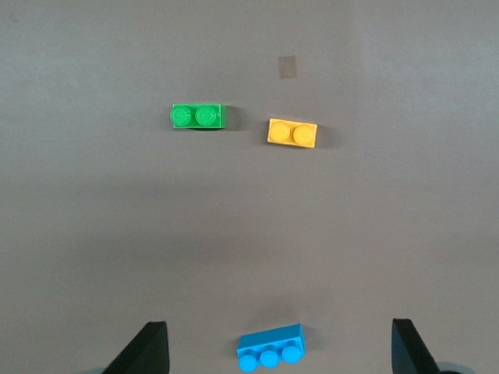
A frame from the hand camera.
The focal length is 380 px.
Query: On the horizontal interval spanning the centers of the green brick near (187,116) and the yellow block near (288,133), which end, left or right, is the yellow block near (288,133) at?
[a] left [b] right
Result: [b] right
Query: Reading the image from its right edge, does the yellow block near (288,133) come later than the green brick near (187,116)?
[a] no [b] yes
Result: [a] no
